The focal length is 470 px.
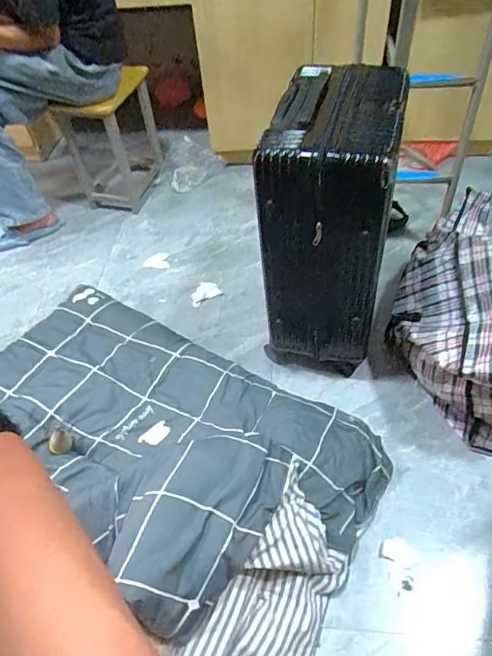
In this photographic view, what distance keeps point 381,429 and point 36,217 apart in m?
1.32

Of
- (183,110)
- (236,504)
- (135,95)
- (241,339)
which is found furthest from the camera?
(183,110)

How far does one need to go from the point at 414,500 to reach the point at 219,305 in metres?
0.77

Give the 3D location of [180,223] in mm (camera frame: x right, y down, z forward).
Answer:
(-250, -399, 1804)

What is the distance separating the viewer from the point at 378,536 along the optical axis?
3.269ft

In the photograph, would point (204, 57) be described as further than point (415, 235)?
Yes

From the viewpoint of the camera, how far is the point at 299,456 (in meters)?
0.99

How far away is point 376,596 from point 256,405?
0.45m

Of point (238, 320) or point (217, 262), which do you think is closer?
point (238, 320)

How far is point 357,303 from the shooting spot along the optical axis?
1088 mm

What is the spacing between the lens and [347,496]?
1.01 m

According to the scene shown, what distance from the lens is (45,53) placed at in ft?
4.60

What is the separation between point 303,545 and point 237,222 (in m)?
1.16

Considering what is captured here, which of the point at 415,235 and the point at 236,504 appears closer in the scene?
the point at 236,504

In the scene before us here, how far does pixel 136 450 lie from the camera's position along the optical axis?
106.0 centimetres

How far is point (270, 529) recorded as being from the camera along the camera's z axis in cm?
87.8

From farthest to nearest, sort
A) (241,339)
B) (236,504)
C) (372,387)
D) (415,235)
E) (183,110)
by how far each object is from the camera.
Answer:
(183,110)
(415,235)
(241,339)
(372,387)
(236,504)

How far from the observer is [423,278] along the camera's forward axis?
120.1cm

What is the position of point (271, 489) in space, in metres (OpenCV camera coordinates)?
(0.048, 0.307, 0.903)

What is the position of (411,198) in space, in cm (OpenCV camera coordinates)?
(57.4, -44.6, 163.9)

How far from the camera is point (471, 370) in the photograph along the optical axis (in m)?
0.93

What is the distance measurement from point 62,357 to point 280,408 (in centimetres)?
58.7

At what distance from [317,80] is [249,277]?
65.0 centimetres
